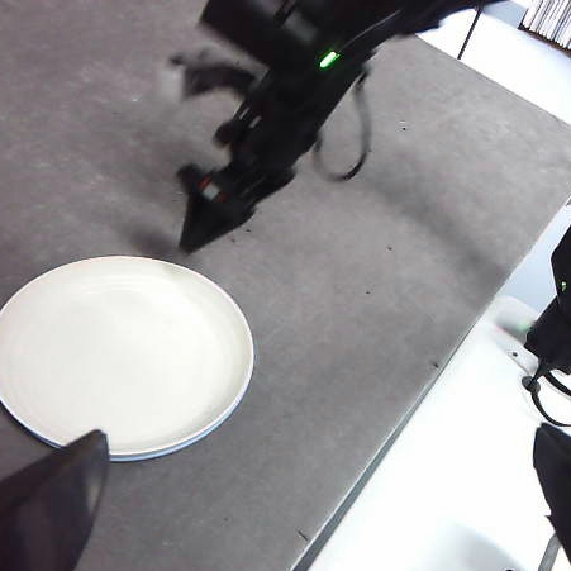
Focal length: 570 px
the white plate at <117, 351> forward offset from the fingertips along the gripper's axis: 35 centimetres.
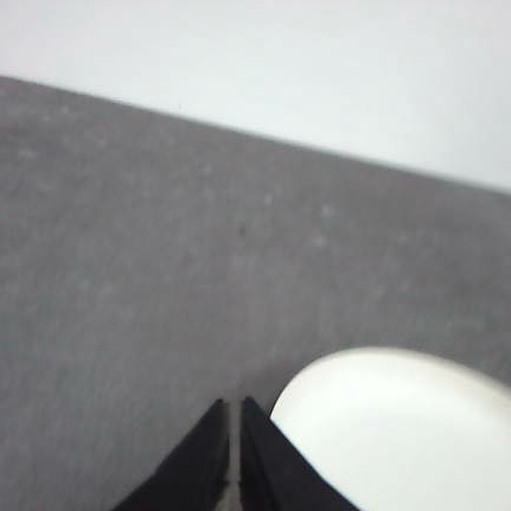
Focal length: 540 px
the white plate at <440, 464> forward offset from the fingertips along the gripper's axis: 15 centimetres.
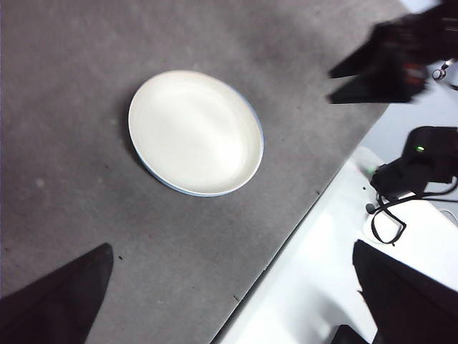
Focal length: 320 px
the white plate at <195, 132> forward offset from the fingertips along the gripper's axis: 39 centimetres.
